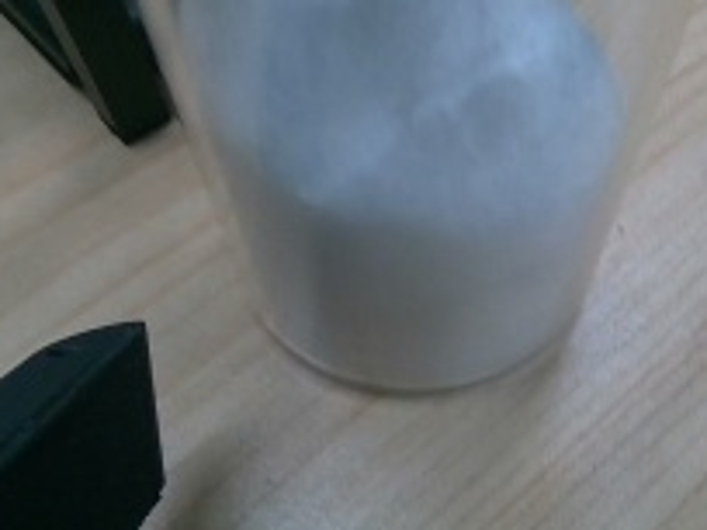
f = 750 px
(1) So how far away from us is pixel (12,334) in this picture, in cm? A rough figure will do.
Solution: 15 centimeters
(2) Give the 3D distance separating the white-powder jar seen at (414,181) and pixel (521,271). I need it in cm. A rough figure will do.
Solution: 3 centimeters
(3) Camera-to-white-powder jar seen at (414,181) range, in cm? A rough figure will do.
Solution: 9 centimeters
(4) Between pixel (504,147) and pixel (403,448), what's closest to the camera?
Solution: pixel (504,147)
